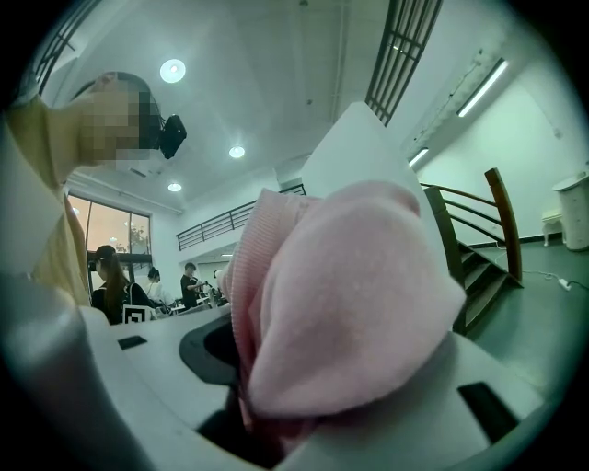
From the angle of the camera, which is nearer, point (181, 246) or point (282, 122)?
point (282, 122)

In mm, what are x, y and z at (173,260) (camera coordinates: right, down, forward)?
(-5761, 1421, 5582)

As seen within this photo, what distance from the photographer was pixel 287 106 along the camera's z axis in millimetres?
4238

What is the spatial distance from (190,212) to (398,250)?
8.505 meters

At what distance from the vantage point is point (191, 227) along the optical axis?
616.4 centimetres

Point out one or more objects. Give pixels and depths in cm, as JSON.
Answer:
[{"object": "pink garment", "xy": [350, 295], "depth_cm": 7.8}]

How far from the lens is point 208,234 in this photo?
19.351 feet

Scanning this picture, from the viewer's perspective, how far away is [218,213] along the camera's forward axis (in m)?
6.089

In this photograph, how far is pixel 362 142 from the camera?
3.047ft

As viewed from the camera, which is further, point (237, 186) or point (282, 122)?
point (237, 186)

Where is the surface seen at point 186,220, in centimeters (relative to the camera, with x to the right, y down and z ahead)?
(-557.7, -62.4, 641.7)

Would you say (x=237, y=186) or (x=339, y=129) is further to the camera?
(x=237, y=186)

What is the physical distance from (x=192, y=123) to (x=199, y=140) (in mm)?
722

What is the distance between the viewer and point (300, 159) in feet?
21.407

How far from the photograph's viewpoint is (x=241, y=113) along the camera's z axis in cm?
396.0

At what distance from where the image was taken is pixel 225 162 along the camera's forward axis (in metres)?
5.530

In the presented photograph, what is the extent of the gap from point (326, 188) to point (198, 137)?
5237mm

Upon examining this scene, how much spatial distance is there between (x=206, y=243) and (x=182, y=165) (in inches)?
142.89
